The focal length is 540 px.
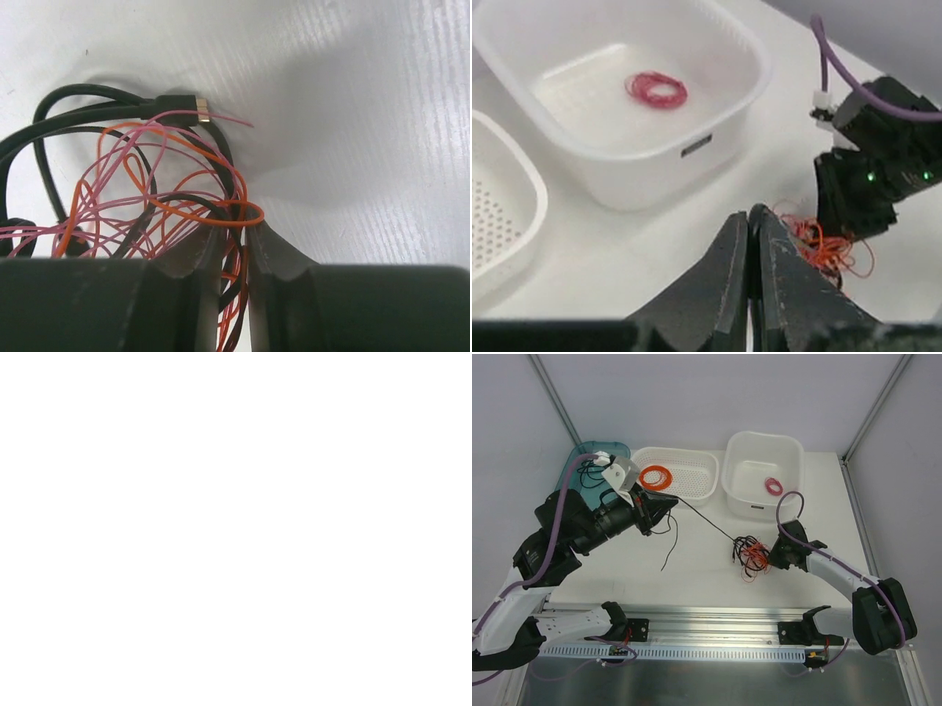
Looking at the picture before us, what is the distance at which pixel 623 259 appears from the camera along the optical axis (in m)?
0.656

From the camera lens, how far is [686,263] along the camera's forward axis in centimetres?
65.5

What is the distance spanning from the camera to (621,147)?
0.754 meters

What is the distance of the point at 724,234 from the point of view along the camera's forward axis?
12.7cm

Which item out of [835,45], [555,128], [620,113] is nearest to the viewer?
[555,128]

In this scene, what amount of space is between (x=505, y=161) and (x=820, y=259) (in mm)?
388

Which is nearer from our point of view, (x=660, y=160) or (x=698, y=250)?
(x=660, y=160)

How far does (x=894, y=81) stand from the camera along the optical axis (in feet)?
1.582

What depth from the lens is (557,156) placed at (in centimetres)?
65.8

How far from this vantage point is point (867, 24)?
0.924 m

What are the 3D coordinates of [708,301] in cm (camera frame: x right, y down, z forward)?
(0.0, 2.0, 8.6)

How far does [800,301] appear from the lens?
0.085 m

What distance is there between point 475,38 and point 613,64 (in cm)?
22.9

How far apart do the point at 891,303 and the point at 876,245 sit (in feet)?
0.258

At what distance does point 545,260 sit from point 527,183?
0.094 metres

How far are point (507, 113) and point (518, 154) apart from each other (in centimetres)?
17.8

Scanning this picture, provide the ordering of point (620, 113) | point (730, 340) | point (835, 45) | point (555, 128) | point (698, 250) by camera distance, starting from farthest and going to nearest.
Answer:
point (835, 45)
point (620, 113)
point (698, 250)
point (555, 128)
point (730, 340)

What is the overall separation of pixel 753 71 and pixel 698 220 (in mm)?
201

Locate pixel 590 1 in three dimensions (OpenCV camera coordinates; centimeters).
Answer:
(-16.7, -25.4, 80.0)

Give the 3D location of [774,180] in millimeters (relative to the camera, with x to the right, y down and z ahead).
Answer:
(93, 6, 732)

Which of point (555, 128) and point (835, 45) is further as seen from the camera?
point (835, 45)

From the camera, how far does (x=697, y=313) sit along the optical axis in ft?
0.267

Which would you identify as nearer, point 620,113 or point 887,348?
point 887,348
